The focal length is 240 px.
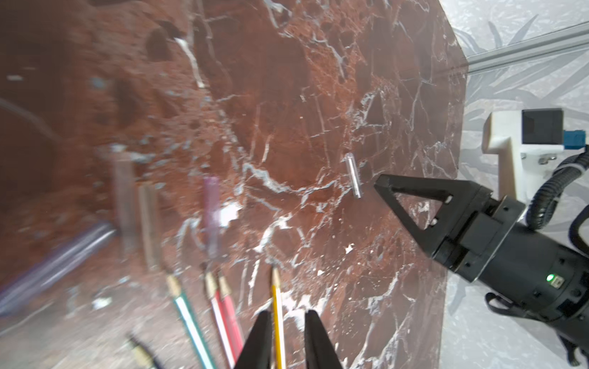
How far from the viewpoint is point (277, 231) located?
0.195 metres

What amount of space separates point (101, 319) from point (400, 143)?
1.167ft

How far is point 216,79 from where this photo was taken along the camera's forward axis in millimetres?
153

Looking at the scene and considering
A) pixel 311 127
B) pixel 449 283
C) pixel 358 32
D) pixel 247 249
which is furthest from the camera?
pixel 449 283

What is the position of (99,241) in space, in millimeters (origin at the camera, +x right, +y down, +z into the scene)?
(-97, 26, 114)

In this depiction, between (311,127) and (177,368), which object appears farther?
(311,127)

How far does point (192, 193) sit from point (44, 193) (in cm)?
6.5

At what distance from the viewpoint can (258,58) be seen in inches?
6.87

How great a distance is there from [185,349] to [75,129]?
5.18 inches

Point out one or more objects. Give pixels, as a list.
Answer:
- yellow pencil (277, 325)

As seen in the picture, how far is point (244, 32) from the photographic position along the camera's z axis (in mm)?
166

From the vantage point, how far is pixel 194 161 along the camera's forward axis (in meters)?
0.145

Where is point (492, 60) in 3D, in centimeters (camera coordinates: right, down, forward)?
(46.6, -27.4, 58.0)

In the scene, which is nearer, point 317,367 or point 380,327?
point 317,367

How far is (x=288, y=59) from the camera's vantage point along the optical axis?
19.4cm

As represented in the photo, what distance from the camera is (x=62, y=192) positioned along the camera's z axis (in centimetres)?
10.5

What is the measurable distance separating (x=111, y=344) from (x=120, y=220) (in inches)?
2.38

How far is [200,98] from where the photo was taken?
0.481 feet
